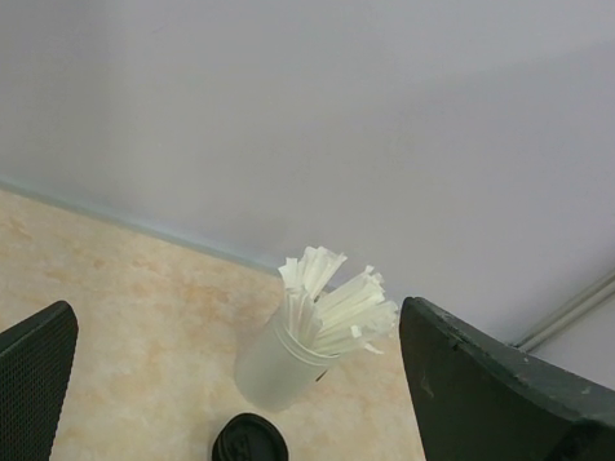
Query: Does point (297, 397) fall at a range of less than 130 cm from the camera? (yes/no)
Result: Yes.
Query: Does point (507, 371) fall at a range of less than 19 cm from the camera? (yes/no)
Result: Yes.
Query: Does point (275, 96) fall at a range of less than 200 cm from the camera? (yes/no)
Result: Yes.
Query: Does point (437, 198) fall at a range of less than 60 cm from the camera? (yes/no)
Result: No.
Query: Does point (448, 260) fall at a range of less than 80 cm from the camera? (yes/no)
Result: No.
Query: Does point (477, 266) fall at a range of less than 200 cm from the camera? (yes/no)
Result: Yes.
